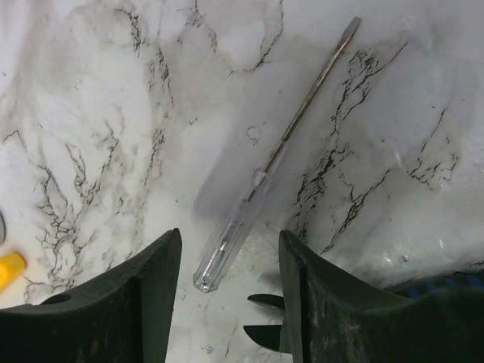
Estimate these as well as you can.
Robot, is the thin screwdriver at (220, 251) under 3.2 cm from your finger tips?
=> Yes
